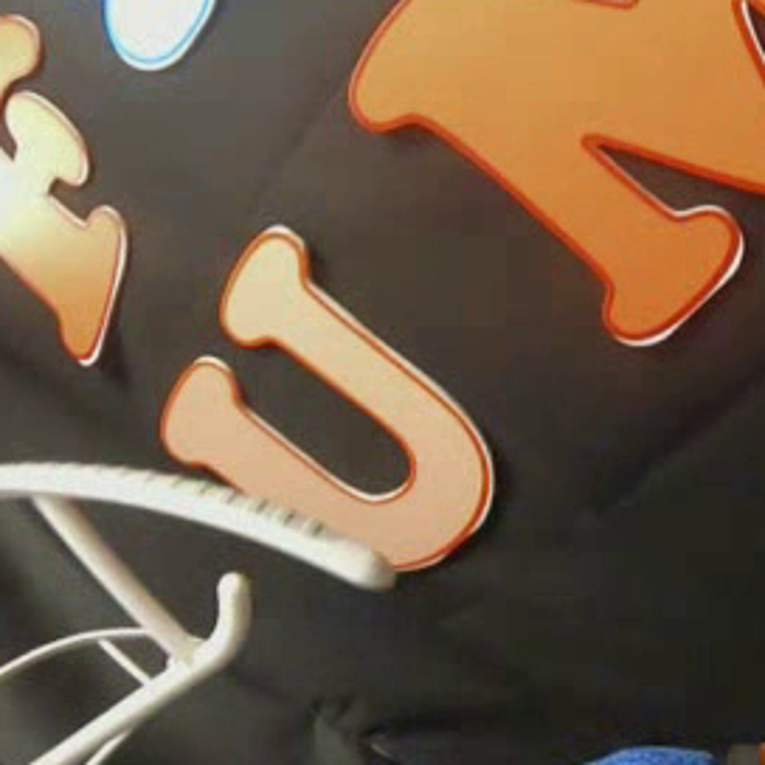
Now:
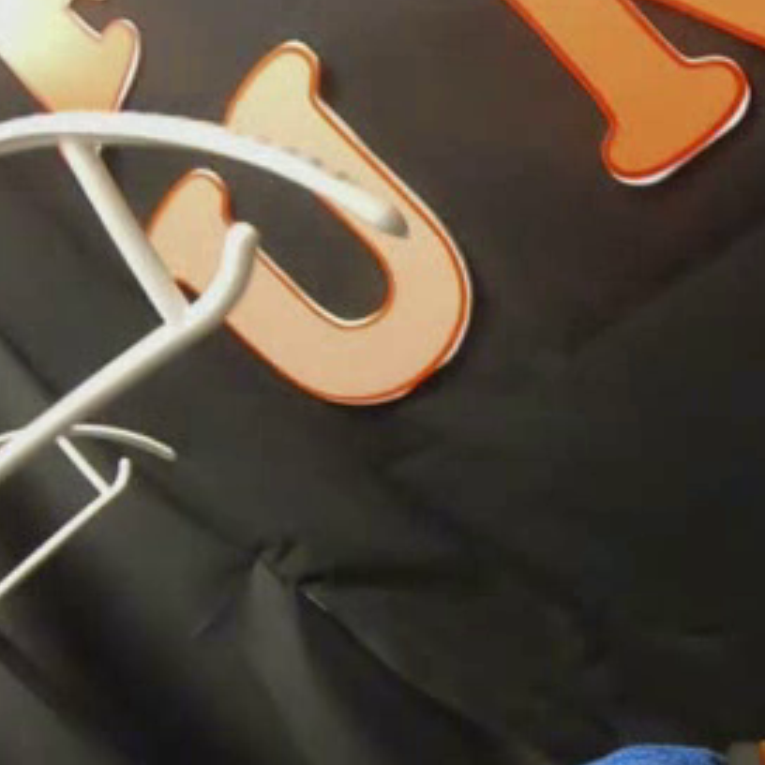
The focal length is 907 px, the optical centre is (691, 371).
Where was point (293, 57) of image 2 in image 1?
[278, 243]
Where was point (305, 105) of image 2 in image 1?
[297, 291]
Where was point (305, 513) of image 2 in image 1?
[358, 670]
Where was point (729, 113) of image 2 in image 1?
[726, 264]
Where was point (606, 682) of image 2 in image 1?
out of view
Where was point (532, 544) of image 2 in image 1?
[591, 685]
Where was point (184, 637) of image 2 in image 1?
out of view
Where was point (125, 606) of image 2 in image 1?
out of view
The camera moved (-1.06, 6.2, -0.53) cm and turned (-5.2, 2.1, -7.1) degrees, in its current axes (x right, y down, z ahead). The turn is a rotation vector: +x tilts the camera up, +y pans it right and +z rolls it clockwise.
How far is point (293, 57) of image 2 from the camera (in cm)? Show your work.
Match in image 1: (278, 243)
Lens distortion: too large to triangulate
Depth ≈ 61.8 cm
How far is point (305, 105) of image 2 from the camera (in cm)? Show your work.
Match in image 1: (297, 291)
Lens distortion: too large to triangulate
Depth ≈ 63.6 cm
